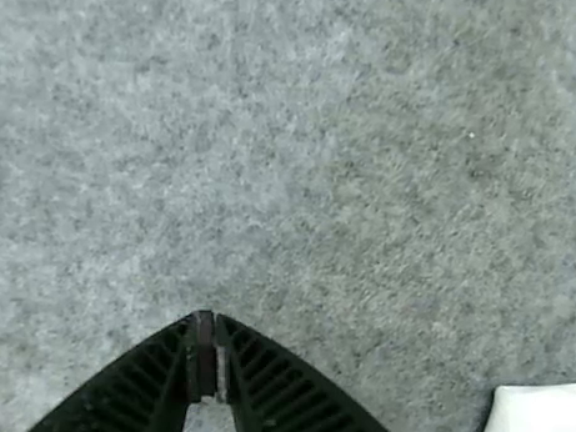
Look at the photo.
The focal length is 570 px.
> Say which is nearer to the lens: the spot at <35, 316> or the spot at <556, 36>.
the spot at <35, 316>
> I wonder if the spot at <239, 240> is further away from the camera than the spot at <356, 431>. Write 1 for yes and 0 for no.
1
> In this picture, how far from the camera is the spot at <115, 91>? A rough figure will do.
5 in
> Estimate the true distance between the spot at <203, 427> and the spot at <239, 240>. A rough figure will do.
2 in
